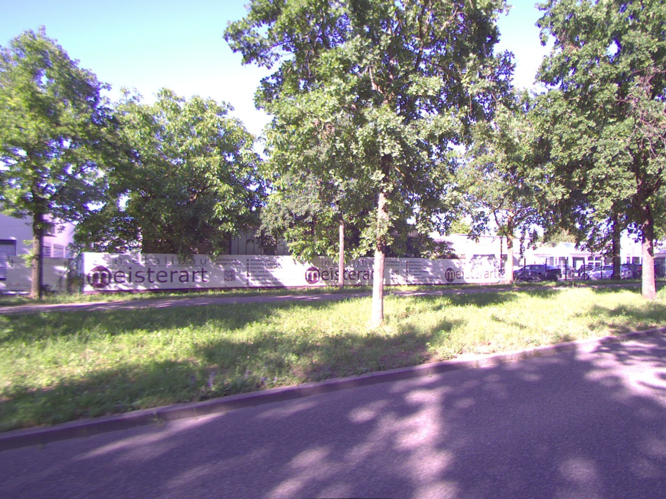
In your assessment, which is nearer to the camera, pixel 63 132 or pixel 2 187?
pixel 2 187

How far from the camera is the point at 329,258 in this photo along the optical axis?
2309 cm

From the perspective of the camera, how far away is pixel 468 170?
2297 centimetres

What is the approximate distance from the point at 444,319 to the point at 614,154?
817cm

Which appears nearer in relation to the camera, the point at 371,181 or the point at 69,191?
the point at 371,181

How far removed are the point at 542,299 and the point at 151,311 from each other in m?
11.5

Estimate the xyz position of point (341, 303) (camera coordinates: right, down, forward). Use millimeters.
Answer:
(271, 1487, 11755)

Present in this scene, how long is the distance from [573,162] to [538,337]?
13924mm

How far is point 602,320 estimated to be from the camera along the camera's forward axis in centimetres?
882

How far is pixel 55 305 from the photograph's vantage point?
1070cm

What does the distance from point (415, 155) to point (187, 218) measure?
14012mm

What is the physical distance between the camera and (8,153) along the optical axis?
1367cm

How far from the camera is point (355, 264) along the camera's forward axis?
77.8ft

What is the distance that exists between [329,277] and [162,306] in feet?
41.6

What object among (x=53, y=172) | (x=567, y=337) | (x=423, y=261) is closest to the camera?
(x=567, y=337)

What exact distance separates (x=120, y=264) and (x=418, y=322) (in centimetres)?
1524

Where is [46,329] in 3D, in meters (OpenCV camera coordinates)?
(-5.36, 1.45, 7.98)

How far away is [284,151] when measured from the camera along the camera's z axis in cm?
908

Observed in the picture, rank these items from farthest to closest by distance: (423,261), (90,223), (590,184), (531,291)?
(423,261) > (90,223) > (531,291) > (590,184)

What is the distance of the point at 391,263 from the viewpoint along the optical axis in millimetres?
24889

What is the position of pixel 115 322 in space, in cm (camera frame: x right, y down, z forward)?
(-458, 148, 891)

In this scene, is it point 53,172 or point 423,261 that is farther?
point 423,261

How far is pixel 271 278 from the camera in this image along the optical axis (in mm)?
21579
